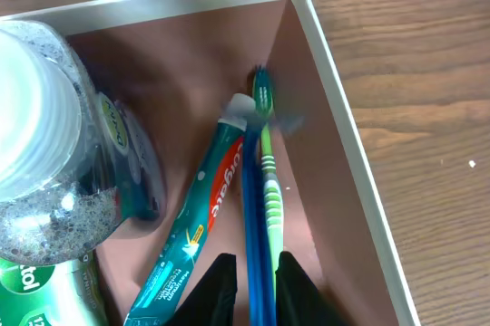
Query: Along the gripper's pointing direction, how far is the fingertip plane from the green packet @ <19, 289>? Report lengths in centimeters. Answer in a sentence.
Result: The forward offset of the green packet @ <19, 289> from the gripper's fingertips along the approach axis is 3 centimeters.
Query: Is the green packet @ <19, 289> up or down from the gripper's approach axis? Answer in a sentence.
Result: For pointing at the green packet @ <19, 289>, the required vertical shift in the gripper's own frame is down.
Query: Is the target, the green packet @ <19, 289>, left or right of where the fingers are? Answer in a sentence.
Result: Measured against the claw, the green packet @ <19, 289> lies left.
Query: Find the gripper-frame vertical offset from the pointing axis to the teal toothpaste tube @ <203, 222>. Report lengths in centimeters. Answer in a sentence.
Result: In the tool frame, the vertical correction needed to align with the teal toothpaste tube @ <203, 222> is 3 centimeters down.
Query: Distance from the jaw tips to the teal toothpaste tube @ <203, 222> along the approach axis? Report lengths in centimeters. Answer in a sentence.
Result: The along-axis distance from the fingertips to the teal toothpaste tube @ <203, 222> works out to 6 centimeters.
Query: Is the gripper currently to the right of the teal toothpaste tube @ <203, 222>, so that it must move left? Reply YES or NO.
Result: YES
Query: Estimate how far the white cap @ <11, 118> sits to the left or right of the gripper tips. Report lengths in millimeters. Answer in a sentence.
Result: The lateral shift required before the jaws line up with the white cap @ <11, 118> is 49 millimeters left.
